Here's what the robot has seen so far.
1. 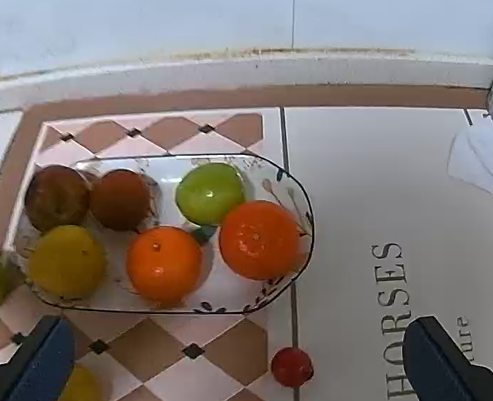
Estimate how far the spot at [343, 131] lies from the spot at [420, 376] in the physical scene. 15.1 inches.
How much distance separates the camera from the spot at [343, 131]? 18.1 inches.
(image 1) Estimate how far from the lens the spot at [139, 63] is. 18.7 inches.
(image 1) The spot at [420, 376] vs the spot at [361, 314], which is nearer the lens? The spot at [420, 376].
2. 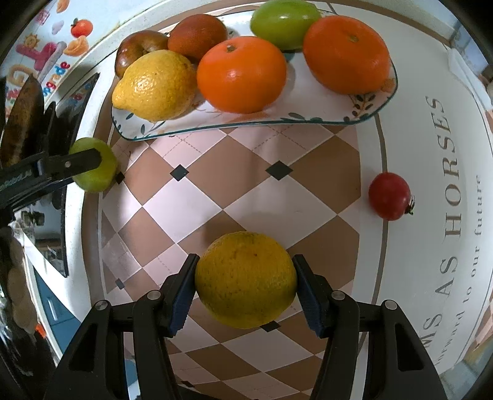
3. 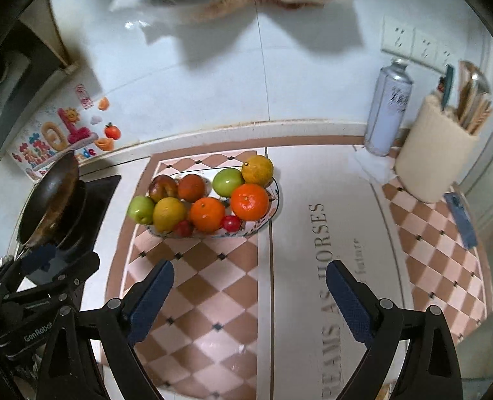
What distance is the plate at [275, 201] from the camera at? 13.5 inches.
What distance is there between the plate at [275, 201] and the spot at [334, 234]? 4.7 inches.
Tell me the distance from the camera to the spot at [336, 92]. 14.8 inches.
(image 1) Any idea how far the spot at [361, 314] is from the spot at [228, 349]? 4.5 inches.
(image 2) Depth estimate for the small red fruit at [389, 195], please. 3.6 inches.
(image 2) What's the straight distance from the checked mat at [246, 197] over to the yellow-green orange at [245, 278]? 2.7 inches.
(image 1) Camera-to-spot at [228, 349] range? 13.4 inches.
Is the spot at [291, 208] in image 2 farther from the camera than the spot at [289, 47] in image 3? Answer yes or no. No.
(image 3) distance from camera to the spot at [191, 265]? 12.6 inches.
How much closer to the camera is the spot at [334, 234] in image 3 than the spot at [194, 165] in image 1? 3.9 inches.
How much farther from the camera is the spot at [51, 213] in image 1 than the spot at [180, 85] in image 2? 9.6 inches.
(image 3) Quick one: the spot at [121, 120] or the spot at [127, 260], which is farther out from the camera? The spot at [121, 120].
